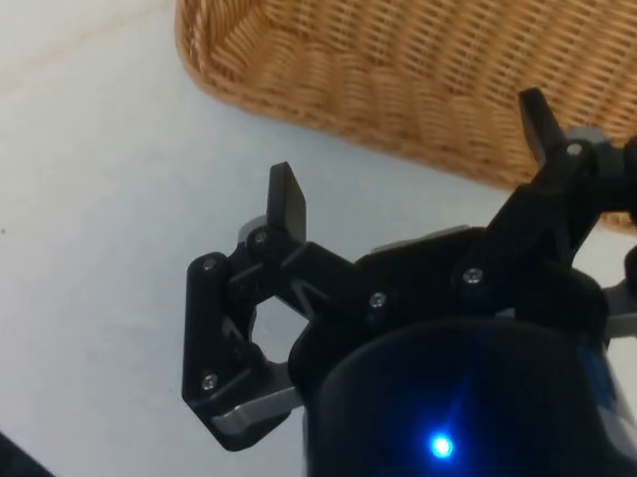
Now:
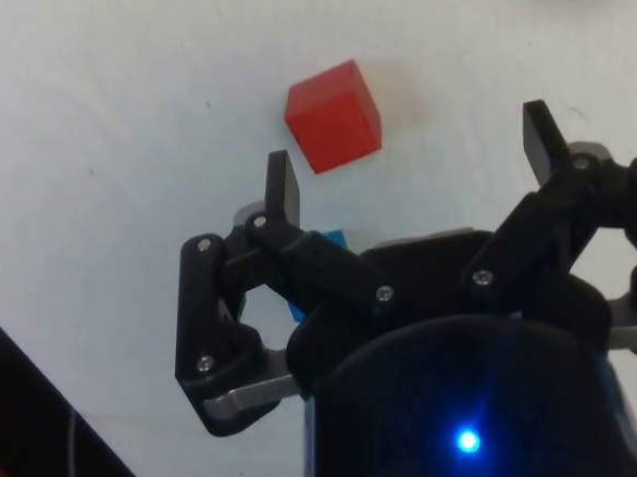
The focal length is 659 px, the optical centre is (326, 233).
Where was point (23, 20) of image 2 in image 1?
[101, 282]
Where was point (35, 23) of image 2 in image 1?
[111, 283]
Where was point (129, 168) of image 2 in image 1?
hidden
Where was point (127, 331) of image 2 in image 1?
out of view
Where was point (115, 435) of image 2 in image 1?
out of view
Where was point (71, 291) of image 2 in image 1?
out of view
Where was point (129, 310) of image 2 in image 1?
out of view
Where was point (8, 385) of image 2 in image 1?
out of view
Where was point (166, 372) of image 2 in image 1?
out of view
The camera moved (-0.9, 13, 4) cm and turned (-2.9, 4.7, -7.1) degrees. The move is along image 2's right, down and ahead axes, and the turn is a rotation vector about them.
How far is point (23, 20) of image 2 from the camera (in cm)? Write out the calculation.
Match in image 1: (101, 282)
Lens distortion: small
Corrected for the turn = (101, 282) rotated by (2.9, -4.7, 7.1) degrees = (37, 217)
Shift in y = 217 - 20 = 197 px
Pixels from centre = 217 - 233 = -16 px
Depth = (focal length * move down - pixels from centre * move ahead) / shift = (659 * 13 - (-16) * 4) / 197 = (8567 - (-64)) / 197 = 8631 / 197 = 43.8 cm
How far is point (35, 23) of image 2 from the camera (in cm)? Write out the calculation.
Match in image 1: (111, 283)
Lens distortion: small
Corrected for the turn = (111, 283) rotated by (2.9, -4.7, 7.1) degrees = (47, 220)
Shift in y = 220 - 23 = 197 px
Pixels from centre = 220 - 233 = -13 px
Depth = (focal length * move down - pixels from centre * move ahead) / shift = (659 * 13 - (-13) * 4) / 197 = (8567 - (-52)) / 197 = 8619 / 197 = 43.8 cm
